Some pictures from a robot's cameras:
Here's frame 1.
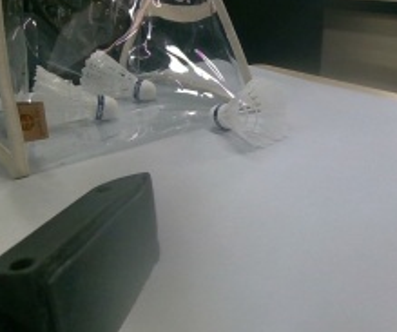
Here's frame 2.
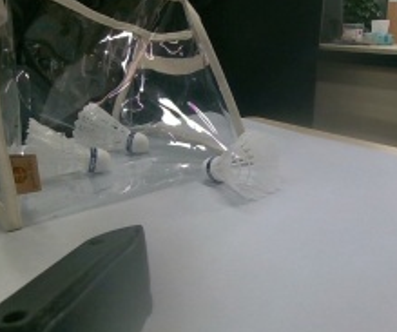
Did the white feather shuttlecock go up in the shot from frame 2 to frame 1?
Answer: yes
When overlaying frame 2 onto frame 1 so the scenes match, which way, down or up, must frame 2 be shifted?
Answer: up
